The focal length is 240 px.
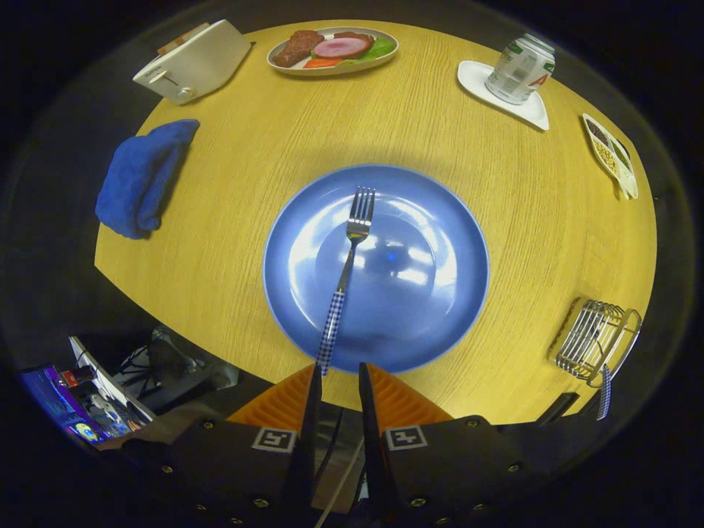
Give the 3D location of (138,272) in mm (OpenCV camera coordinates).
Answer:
(-344, 11, 274)

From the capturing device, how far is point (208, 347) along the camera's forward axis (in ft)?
0.842

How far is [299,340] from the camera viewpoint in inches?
8.04

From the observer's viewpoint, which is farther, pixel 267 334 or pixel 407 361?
pixel 267 334

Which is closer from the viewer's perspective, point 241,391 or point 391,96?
point 391,96

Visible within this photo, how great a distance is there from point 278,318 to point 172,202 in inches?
9.81

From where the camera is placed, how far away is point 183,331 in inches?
10.29

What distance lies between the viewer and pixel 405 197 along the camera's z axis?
8.36 inches

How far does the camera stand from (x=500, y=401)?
0.216m

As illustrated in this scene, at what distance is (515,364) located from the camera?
21.4cm

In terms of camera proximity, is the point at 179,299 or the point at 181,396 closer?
the point at 179,299

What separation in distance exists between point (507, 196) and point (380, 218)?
147mm

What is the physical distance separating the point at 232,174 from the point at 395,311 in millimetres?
255

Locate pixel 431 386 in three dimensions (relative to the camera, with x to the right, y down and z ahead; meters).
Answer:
(0.091, 0.157, 0.227)

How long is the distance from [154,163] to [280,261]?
238 mm

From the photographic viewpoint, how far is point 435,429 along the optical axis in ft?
0.208

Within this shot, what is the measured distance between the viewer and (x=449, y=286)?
212 mm
